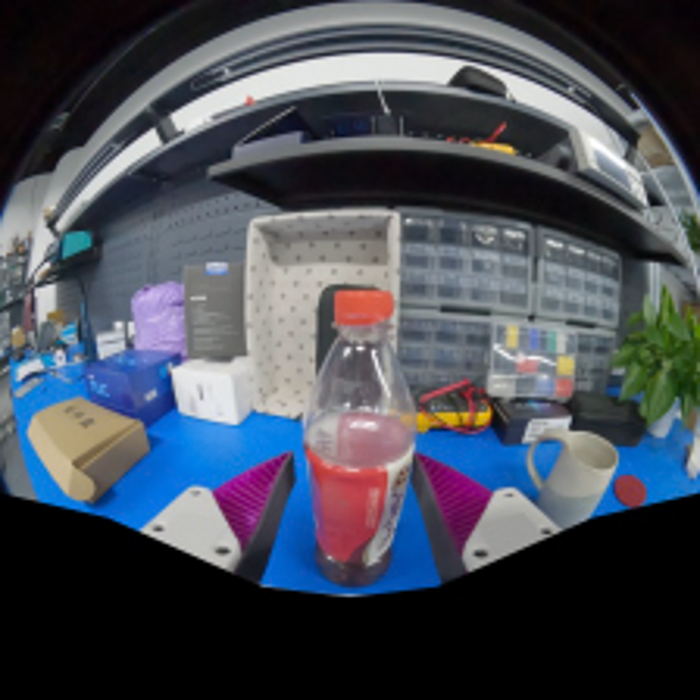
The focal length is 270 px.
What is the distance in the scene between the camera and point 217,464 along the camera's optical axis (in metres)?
0.321

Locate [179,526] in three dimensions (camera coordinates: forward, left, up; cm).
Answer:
(6.2, 5.8, -6.0)

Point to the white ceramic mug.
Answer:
[573,473]

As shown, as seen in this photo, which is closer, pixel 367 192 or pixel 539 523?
pixel 539 523

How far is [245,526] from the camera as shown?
0.251 ft

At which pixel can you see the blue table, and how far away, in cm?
[189, 454], 32.9 cm

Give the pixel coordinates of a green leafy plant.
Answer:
(664, 351)

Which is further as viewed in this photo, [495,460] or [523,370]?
[523,370]

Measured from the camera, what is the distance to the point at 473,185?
383 millimetres

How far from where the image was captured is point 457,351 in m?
0.483

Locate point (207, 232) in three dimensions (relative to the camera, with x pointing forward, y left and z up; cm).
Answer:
(67.2, 42.5, 34.1)

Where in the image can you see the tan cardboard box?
[85,448]

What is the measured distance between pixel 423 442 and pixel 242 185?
22.18 inches

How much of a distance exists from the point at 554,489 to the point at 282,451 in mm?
357

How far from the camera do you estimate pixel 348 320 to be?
11.7cm

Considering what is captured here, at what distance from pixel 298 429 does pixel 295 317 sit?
20.9 cm

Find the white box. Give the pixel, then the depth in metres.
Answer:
(214,389), 0.424 metres

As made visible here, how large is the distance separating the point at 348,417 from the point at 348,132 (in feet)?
1.957

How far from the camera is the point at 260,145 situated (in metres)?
0.375

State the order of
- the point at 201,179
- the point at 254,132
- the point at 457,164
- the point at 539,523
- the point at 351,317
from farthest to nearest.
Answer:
the point at 201,179 → the point at 254,132 → the point at 457,164 → the point at 351,317 → the point at 539,523

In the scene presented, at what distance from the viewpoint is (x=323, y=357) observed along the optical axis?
43.5 cm

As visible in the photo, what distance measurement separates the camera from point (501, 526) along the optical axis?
6.7cm
